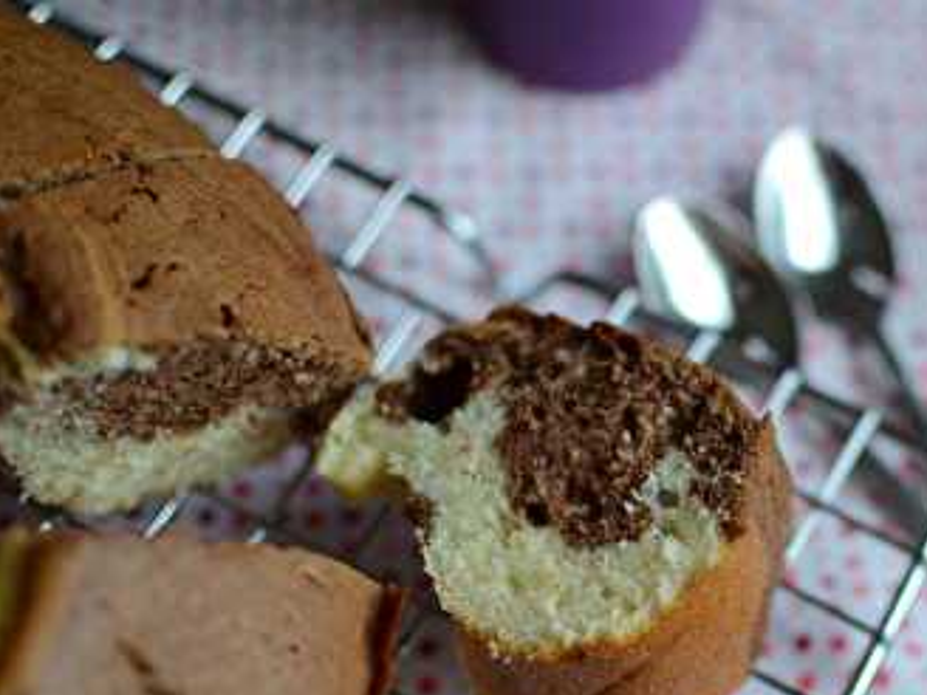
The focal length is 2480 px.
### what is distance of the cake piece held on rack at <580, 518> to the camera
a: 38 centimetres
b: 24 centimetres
a

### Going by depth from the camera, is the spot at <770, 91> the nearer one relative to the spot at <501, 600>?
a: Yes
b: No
b

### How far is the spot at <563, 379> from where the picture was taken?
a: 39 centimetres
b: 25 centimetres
a

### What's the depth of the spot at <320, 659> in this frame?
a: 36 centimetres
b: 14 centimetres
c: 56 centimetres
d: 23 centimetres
a

